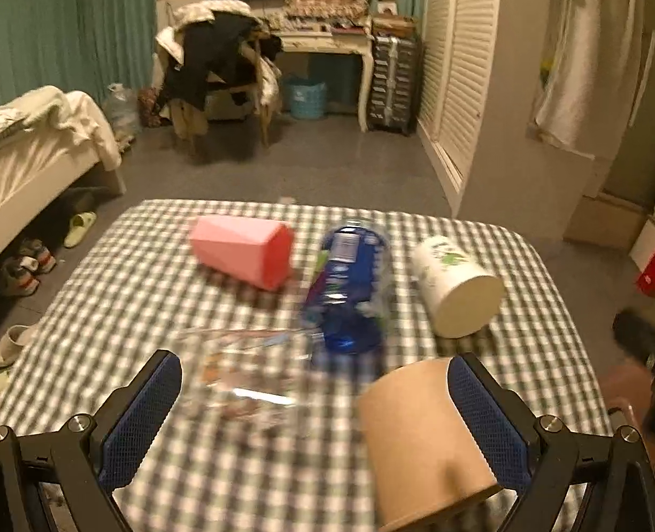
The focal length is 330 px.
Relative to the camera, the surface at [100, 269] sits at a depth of 12.5 inches.
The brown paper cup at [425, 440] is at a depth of 5.7 inches.
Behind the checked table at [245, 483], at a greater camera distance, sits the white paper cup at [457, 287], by 2.7 inches.
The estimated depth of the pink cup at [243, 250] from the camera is 11.3 inches.
